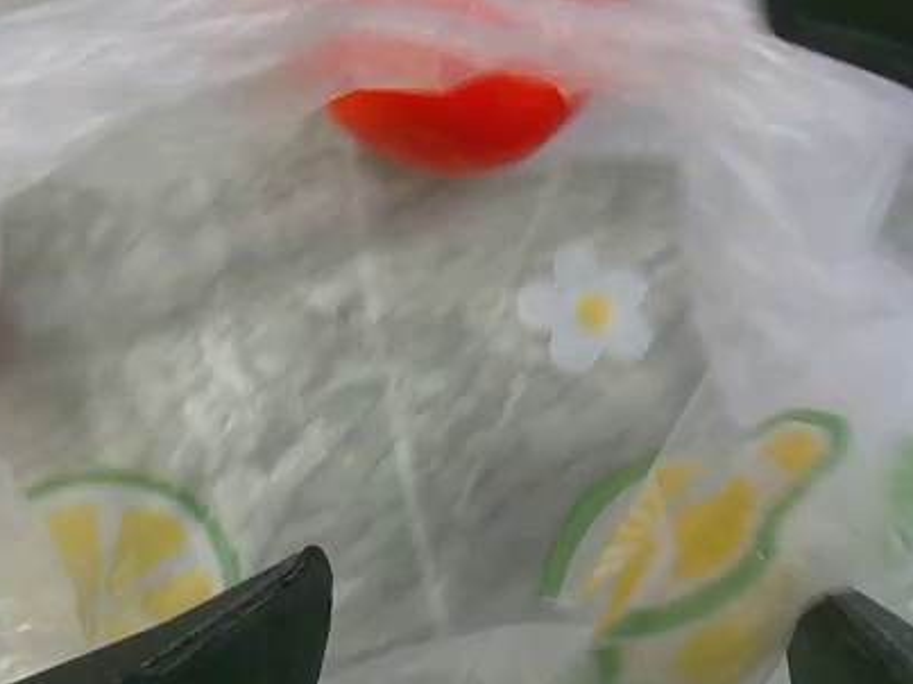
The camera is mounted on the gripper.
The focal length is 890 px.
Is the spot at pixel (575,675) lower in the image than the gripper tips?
Yes.

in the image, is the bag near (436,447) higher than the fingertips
Yes.

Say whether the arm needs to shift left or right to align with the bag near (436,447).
Left.

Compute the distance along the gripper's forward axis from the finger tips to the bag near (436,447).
9.0cm.

